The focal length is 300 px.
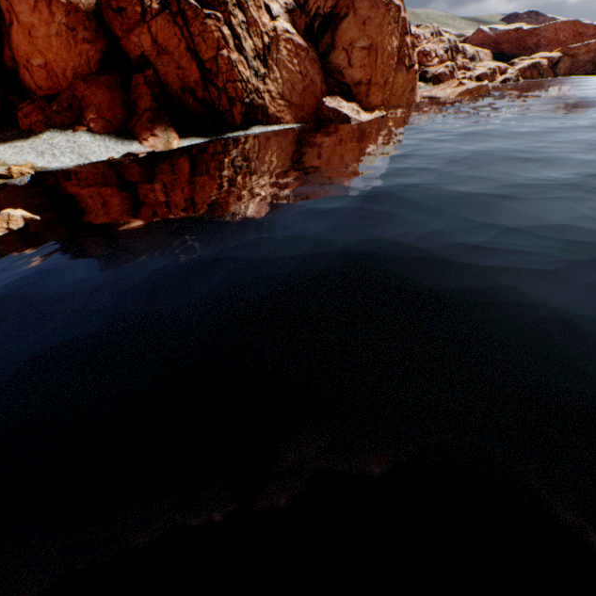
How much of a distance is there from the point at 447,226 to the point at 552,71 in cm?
9873

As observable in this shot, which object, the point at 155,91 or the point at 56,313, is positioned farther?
the point at 155,91

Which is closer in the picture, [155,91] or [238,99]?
[155,91]

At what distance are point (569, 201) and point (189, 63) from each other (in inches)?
1545

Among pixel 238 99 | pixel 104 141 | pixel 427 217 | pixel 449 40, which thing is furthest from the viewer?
pixel 449 40

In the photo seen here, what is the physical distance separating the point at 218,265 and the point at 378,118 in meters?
39.6

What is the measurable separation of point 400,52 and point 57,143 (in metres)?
47.9

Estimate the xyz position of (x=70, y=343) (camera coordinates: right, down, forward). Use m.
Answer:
(-7.11, 1.40, 9.40)

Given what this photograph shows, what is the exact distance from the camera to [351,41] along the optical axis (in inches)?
1661

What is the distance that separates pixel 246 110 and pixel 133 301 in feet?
116

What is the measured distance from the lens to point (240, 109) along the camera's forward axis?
122ft

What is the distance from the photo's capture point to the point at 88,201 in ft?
66.8

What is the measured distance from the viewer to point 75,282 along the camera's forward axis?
480 inches

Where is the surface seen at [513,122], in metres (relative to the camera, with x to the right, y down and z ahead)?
(23.83, -19.38, 33.36)

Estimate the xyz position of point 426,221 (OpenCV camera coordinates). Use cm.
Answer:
(636, -377, 1487)

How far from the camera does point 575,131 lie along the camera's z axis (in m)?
28.4

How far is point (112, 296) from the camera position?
1129 centimetres

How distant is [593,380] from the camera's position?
7280 mm

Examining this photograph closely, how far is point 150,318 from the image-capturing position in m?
10.1

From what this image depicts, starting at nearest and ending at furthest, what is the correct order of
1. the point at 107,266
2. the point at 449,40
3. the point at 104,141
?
the point at 107,266, the point at 104,141, the point at 449,40

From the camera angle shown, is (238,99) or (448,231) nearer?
(448,231)

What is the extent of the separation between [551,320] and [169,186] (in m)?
22.9

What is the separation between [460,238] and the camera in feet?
43.7
